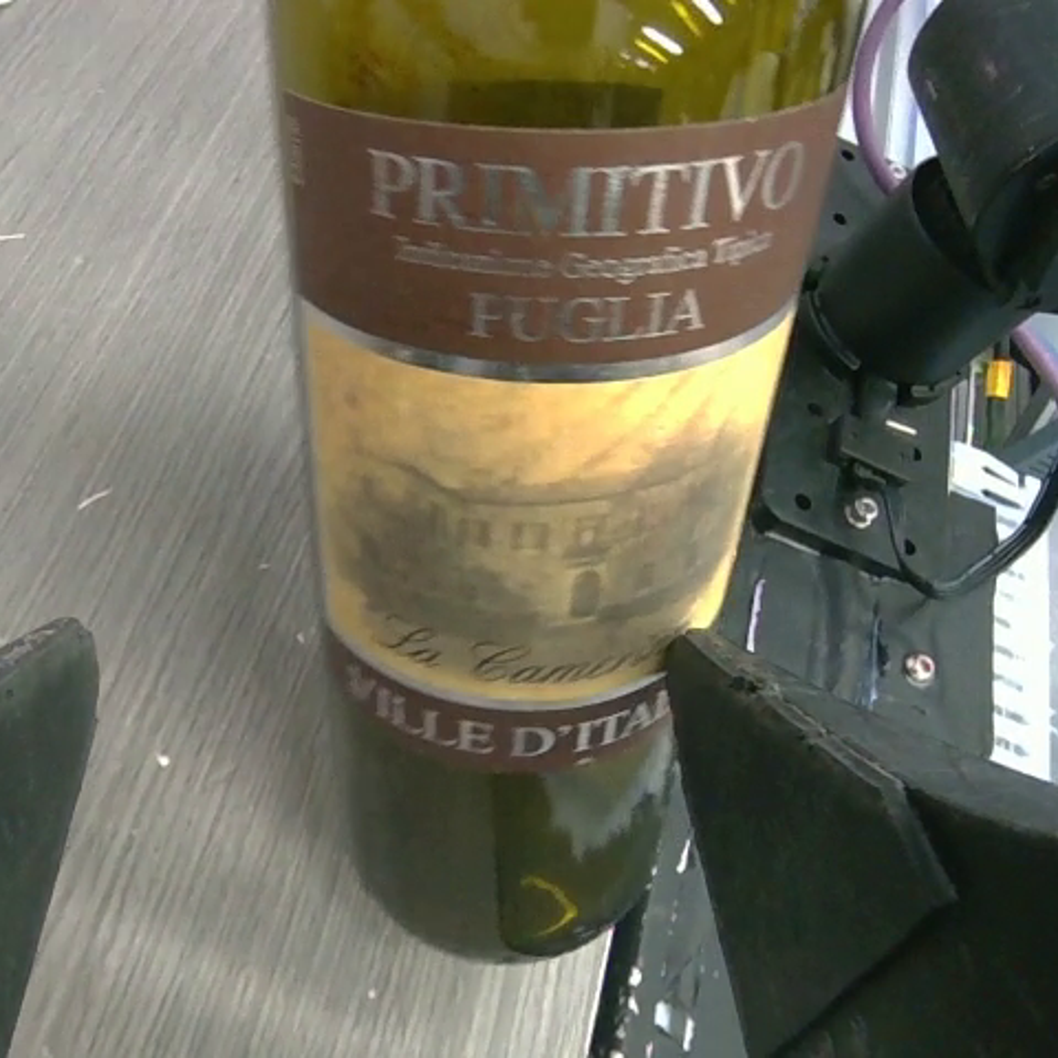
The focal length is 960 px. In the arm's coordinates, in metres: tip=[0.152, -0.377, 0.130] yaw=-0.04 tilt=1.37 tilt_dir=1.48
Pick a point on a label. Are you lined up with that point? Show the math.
Label: at (543, 422)
Where the gripper would land if lowered straight down: (380, 649)
Gap right in the image ≈ 0.011 m
Gap up in the image ≈ 0.013 m
Image right, in the arm's axes = (cos(yaw), sin(yaw)) = (cos(-0.04), sin(-0.04)) = (0.999, -0.040)
Image up, in the arm's axes = (-sin(yaw), cos(yaw)) = (0.040, 0.999)
Move = gap right × image right + gap up × image up = 0.011 × (0.999, -0.040) + 0.013 × (0.040, 0.999) = (0.012, 0.013) m
Goal = tip + move = (0.152, -0.377) + (0.012, 0.013) = (0.164, -0.364) m
Length of the move = √(0.012² + 0.013²) = 0.018 m
Lined up (within 0.02 m)? 0.018 < 0.02, so yes
